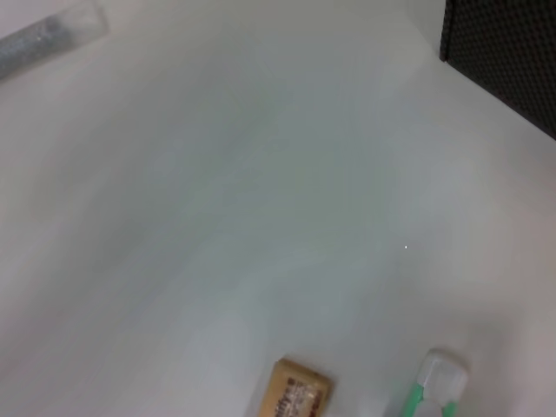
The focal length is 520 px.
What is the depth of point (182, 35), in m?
0.234
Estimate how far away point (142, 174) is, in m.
0.230
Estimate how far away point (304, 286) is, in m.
0.208
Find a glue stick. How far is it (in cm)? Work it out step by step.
Position in the image: (52, 36)
Edge pixels: (40, 20), (55, 54)
Size in pixels = sqrt((55 - 40)^2 + (54 - 20)^2) = 37 px
True size ≈ 1.6 cm
Distance = focal length * true size / size in pixels = 520 * 1.6 / 37 = 22.5 cm
